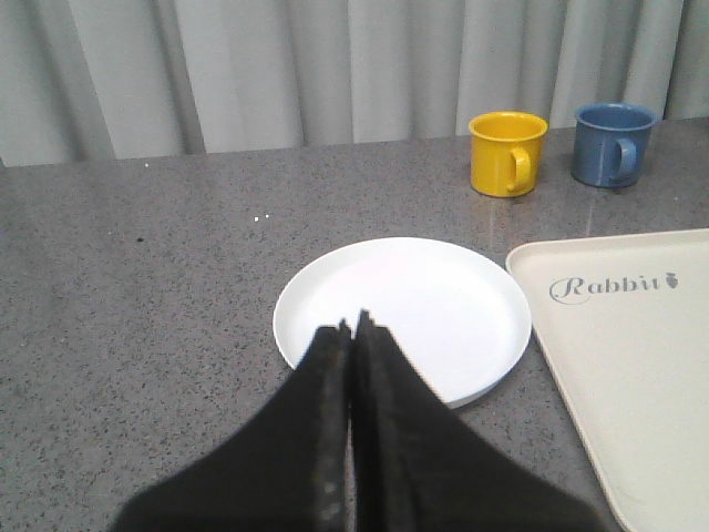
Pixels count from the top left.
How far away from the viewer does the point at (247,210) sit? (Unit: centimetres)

57.5 centimetres

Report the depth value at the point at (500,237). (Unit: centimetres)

49.8 centimetres

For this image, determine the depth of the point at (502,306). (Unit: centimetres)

40.8 centimetres

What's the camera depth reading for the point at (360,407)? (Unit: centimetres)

9.9 centimetres

